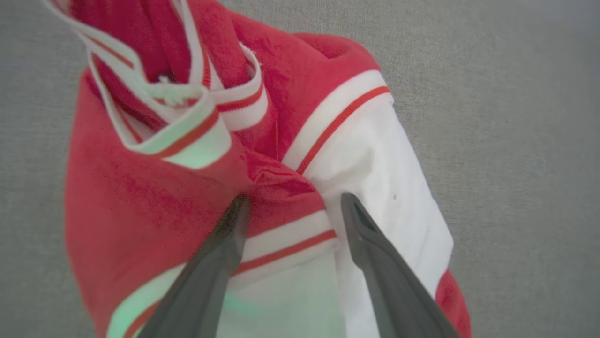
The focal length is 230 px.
The camera is separated from the spot at (528, 162) by 22.8 centimeters.
Looking at the spot at (366, 249) and the spot at (469, 256), what sits nearer the lens is the spot at (366, 249).
From the viewpoint of this photo, the spot at (552, 162) is 23.6 centimeters away.
From the viewpoint of this photo, the spot at (534, 190) is 22.1 centimeters away.
Looking through the camera, the spot at (509, 194) is about 21.3 centimeters away.
The distance from the camera to the spot at (521, 154) is 22.9 centimeters.
